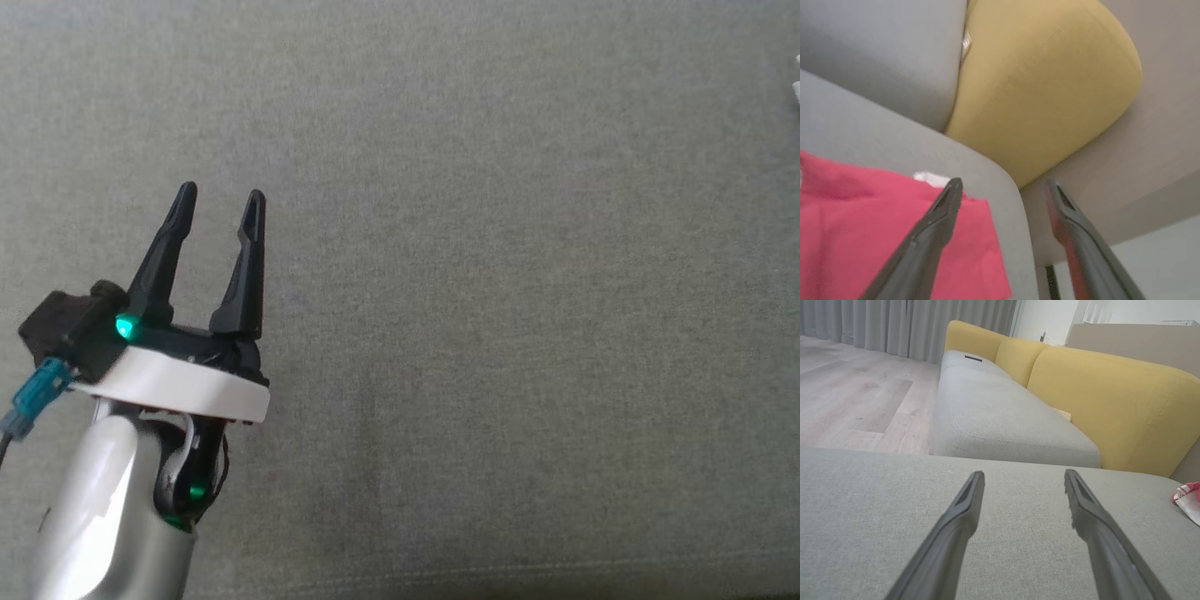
Question: Tell me the distance from the camera to the pale wood-plank floor at (819, 395). Round it.
Answer: roughly 1.33 m

Question: Can you tell how far point (1135, 562) is from the camera? Round it.
Answer: roughly 0.06 m

Question: How much distance separates the camera from point (1039, 521)? Round it.
Answer: roughly 0.26 m

Question: Can you tell how far point (1105, 464) is from the camera? Round it.
Answer: roughly 0.76 m

Question: How far does point (1011, 484) lie from the point of view of this shot? Round it.
Answer: roughly 0.32 m

